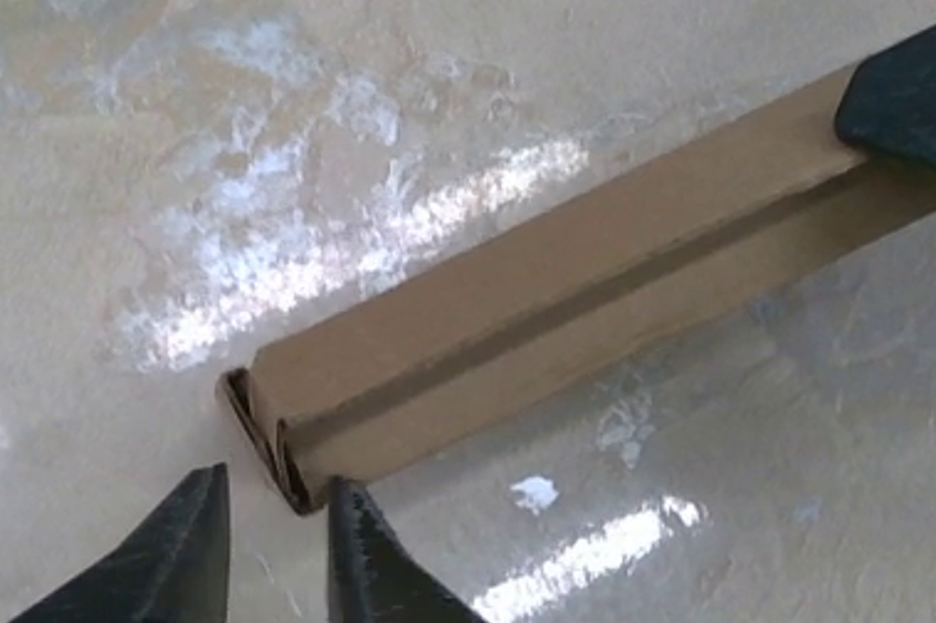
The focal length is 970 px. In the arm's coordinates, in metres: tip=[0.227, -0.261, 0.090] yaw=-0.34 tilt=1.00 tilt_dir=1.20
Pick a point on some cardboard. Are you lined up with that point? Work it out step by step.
Cardboard: at (761, 201)
Spot straight below the gripper: (271, 497)
Error right in the image ≈ 0.074 m
Error up in the image ≈ 0.045 m
Image right, in the arm's axes = (cos(yaw), sin(yaw)) = (cos(-0.34), sin(-0.34)) = (0.943, -0.333)
Image up, in the arm's axes = (-sin(yaw), cos(yaw)) = (0.333, 0.943)
Move = error right × image right + error up × image up = 0.074 × (0.943, -0.333) + 0.045 × (0.333, 0.943) = (0.085, 0.018) m
Target = tip + move = (0.227, -0.261) + (0.085, 0.018) = (0.312, -0.243) m
Distance to move = √(0.085² + 0.018²) = 0.087 m
Lined up (within 0.02 m)? 0.087 ≥ 0.02, so no
